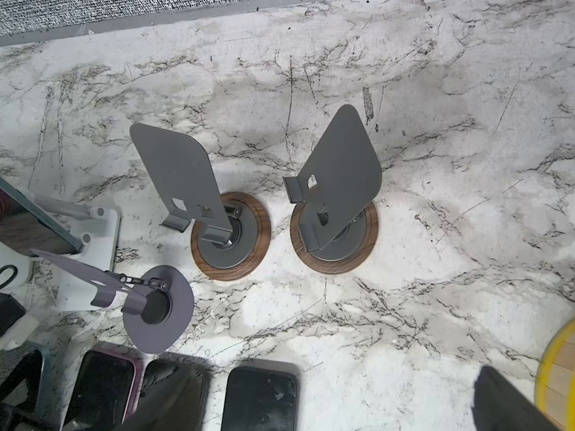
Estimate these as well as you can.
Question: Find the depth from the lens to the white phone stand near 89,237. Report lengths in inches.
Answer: Close to 15.7 in.

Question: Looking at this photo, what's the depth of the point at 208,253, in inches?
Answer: Approximately 14.6 in.

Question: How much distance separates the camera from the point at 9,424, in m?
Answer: I'd estimate 0.343 m.

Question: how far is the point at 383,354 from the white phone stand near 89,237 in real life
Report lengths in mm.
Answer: Roughly 342 mm in a straight line.

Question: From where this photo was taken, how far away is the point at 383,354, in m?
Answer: 0.292 m.

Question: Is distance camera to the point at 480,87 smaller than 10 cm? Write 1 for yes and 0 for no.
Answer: 0

